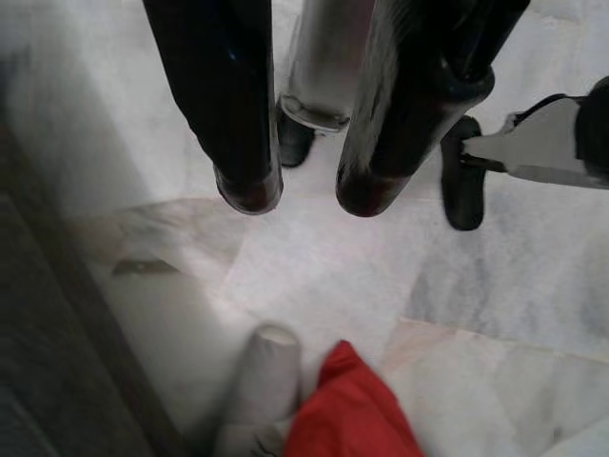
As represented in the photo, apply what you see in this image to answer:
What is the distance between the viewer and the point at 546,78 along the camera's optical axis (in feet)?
2.18

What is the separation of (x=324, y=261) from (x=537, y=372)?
0.44 meters

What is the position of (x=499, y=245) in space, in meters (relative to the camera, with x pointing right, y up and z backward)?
(0.338, -0.034, -0.660)

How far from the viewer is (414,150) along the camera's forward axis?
2.71 inches

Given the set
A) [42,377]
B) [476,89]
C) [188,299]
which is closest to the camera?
[476,89]

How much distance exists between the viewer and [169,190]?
60.0cm

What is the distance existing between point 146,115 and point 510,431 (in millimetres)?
827

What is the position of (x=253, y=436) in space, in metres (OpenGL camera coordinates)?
(-0.076, -0.298, -0.529)

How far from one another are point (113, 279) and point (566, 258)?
78.2cm

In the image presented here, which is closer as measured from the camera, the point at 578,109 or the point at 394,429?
the point at 578,109

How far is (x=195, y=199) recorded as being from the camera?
605 millimetres

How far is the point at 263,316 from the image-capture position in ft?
2.02

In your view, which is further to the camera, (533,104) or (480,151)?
(533,104)

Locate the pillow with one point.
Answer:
[352,419]

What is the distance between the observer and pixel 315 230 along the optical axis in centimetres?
62.3

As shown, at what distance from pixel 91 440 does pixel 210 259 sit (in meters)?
0.34

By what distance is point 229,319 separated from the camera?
2.005 ft

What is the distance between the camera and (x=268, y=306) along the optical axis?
0.62 meters
